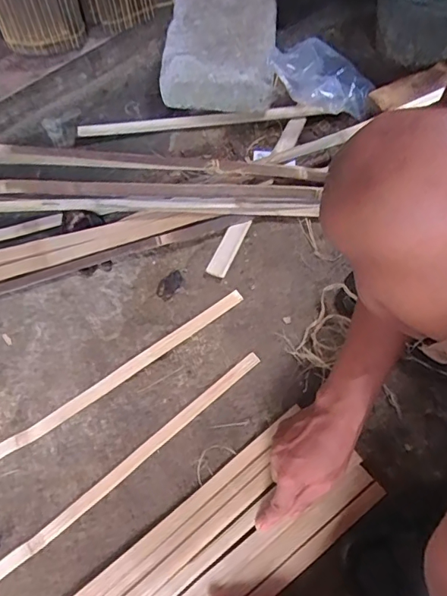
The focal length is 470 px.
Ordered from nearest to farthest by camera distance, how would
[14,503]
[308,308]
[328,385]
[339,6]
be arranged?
[328,385], [14,503], [308,308], [339,6]

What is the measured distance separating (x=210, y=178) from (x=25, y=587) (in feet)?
1.969

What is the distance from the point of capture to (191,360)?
2.175ft

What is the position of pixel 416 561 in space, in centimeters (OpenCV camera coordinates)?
(20.7, 28.3, 50.2)

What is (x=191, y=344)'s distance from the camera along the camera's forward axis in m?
0.673

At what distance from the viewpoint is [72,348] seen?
26.25 inches

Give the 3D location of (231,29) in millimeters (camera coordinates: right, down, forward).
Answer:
(14, -489, 864)

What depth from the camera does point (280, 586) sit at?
52.7 cm

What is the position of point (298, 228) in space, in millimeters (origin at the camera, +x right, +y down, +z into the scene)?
(120, -111, 751)

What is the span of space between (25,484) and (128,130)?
0.595 metres

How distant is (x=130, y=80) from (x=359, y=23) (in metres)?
0.477

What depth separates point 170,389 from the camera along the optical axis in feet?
2.103

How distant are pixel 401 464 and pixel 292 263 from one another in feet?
1.062

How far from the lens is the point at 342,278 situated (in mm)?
709

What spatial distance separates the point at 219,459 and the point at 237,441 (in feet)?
0.107

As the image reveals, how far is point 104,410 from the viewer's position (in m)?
0.624

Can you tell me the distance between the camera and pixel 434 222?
24.5cm

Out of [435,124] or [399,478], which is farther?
[399,478]

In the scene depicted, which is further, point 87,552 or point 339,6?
point 339,6

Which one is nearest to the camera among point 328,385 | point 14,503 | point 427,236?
point 427,236

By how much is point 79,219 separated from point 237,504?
47.5 cm

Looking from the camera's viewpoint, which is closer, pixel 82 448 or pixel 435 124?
pixel 435 124

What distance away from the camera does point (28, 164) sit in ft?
2.503
